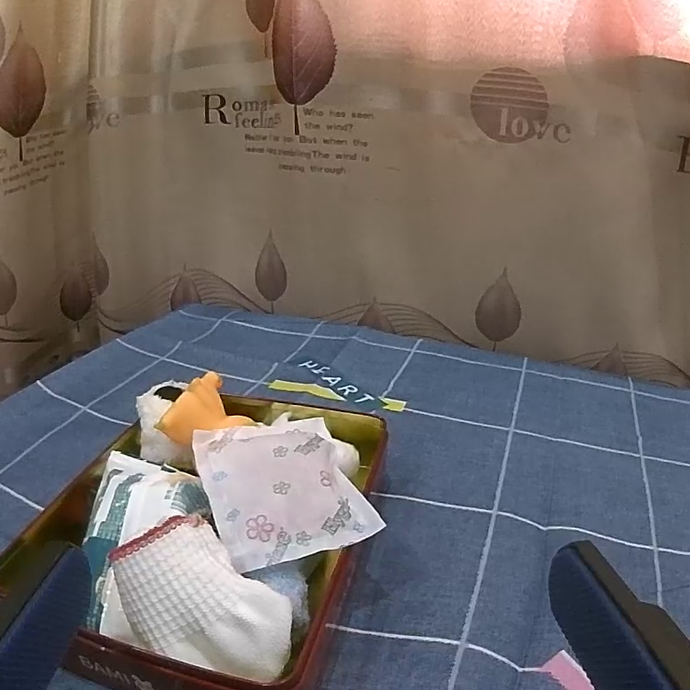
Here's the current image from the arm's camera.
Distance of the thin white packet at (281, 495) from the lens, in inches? 11.0 in.
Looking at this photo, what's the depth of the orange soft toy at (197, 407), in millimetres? 328 mm.
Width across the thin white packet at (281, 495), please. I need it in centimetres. 7.3 cm.
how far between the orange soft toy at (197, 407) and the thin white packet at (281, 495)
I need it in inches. 3.3 in.
